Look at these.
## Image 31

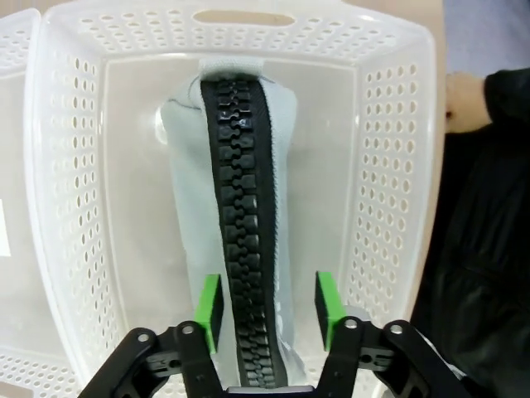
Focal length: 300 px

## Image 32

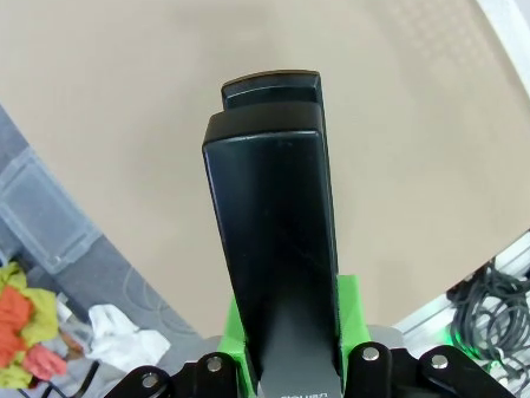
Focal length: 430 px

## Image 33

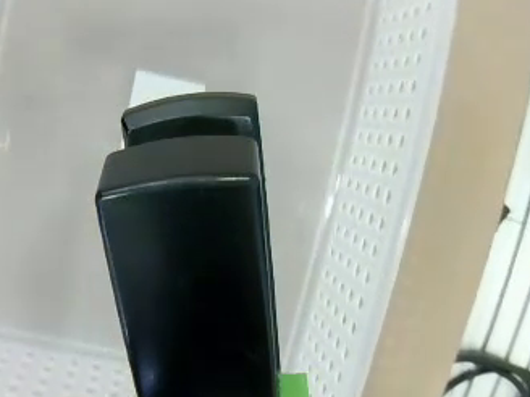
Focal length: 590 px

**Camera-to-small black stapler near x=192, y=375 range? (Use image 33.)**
Roughly 0.103 metres from the viewpoint.

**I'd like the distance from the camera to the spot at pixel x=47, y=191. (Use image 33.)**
About 0.284 metres.

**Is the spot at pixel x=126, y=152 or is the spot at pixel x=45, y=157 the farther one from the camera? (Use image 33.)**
My answer is the spot at pixel x=45, y=157.

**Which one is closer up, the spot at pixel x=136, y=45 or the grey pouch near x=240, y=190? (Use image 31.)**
the grey pouch near x=240, y=190

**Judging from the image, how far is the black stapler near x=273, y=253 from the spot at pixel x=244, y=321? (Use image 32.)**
About 0.025 metres, straight-line.

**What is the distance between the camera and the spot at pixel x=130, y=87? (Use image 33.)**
The spot at pixel x=130, y=87 sits about 0.285 metres away.

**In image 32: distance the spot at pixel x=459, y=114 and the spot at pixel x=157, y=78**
About 0.290 metres.

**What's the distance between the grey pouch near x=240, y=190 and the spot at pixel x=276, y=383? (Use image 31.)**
The distance is about 0.103 metres.

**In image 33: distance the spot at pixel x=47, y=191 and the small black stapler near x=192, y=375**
About 0.208 metres, straight-line.

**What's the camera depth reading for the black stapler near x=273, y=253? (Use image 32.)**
Around 0.105 metres.

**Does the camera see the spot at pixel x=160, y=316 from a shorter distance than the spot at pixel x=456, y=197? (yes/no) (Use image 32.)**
No

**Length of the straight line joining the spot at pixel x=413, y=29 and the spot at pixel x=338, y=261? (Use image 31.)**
Just about 0.178 metres.

